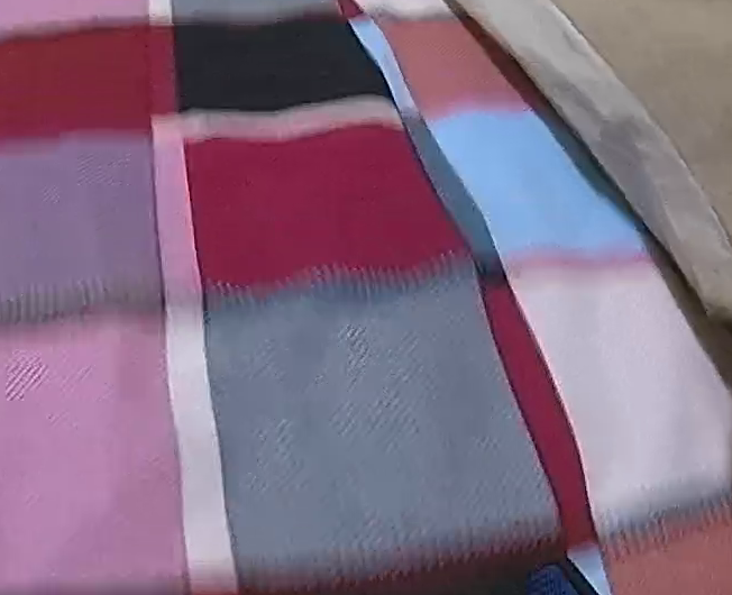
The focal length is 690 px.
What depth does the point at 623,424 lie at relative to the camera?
0.437 ft

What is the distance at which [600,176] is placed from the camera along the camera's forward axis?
188mm

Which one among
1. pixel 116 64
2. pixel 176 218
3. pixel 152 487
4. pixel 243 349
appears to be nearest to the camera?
pixel 152 487

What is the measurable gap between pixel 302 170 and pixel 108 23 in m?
0.104

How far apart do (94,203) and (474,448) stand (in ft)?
0.332

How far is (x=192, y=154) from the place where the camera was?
16.9cm

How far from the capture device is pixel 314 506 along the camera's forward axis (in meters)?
0.113

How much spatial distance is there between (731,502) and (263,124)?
0.146 meters

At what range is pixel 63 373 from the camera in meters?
0.122

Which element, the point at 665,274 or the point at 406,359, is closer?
the point at 406,359

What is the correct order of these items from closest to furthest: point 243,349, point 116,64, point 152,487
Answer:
point 152,487 → point 243,349 → point 116,64

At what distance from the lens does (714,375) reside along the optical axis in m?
0.145

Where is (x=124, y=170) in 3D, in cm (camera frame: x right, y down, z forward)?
(-5.9, -3.3, 16.3)

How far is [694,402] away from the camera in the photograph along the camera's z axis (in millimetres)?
139

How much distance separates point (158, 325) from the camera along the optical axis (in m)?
0.133

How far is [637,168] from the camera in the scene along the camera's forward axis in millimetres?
159

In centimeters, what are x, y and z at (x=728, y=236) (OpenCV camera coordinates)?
(7.7, -1.4, 13.2)

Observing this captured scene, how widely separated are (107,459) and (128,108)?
0.109 meters

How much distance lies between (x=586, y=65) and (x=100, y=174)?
0.130m

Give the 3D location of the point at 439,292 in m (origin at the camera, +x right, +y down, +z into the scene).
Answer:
(0.016, -0.001, 0.150)

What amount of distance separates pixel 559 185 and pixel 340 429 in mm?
98

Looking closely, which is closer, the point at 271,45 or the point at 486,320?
the point at 486,320
